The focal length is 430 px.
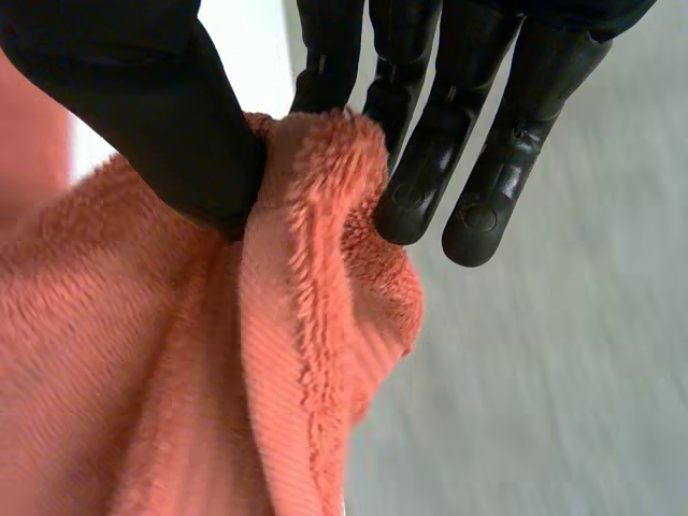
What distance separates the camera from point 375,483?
23.90 inches

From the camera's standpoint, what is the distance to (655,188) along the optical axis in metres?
0.54

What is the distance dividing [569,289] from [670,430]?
197 millimetres

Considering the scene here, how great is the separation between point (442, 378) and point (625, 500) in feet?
0.83

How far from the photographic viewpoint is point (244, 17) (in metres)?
0.58

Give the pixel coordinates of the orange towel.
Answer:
(162, 367)

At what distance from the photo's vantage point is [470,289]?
23.42 inches

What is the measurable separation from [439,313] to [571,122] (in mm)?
320

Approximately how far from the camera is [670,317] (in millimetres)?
515

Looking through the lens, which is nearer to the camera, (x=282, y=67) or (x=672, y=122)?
(x=672, y=122)

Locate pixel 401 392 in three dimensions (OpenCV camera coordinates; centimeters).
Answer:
(8.8, 20.0, 61.0)

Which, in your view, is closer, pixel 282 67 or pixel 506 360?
pixel 506 360

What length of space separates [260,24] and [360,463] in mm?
671

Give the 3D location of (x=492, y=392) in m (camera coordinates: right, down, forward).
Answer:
(0.206, 0.187, 0.570)

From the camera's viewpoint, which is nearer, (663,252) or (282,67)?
(663,252)

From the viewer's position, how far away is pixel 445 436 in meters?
0.58

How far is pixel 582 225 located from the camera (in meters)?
0.56

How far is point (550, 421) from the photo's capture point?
0.55 meters
